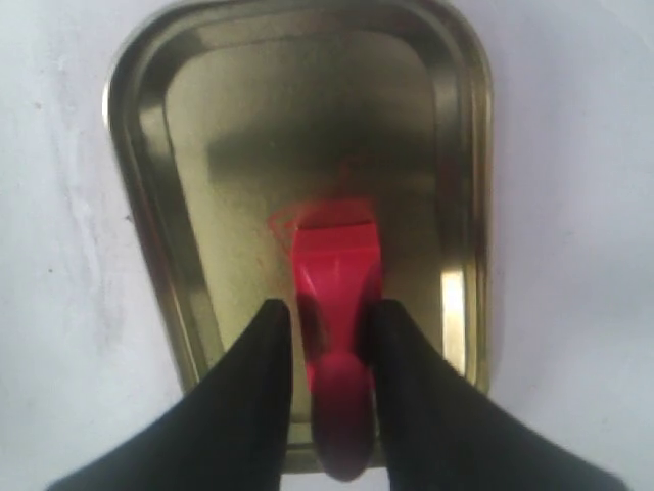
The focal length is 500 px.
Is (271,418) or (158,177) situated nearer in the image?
(271,418)

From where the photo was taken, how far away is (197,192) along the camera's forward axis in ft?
0.426

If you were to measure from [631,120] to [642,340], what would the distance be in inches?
2.52

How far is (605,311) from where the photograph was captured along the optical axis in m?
0.142

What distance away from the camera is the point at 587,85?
0.120 meters

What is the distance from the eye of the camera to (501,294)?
140mm

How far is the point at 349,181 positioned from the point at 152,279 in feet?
0.201

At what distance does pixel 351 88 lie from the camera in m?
0.119

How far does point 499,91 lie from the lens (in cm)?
12.1

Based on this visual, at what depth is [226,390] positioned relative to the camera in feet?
0.268

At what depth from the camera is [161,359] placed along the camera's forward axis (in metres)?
0.150

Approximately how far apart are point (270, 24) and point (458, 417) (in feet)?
0.295

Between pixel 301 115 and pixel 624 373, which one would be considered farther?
pixel 624 373

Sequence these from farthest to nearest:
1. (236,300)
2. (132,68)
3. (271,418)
(236,300) → (132,68) → (271,418)

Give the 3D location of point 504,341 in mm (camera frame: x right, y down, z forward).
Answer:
(51, 34, 146)

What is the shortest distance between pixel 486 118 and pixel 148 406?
0.128 meters

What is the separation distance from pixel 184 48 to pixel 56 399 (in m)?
0.113

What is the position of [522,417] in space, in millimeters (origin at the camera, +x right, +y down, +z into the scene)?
(60, 60, 155)

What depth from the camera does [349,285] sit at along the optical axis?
106mm

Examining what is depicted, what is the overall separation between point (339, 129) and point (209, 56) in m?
0.035

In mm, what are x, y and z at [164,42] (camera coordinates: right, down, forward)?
(-37, -41, 117)

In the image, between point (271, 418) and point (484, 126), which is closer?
point (271, 418)

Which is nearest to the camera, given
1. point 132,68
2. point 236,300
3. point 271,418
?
point 271,418
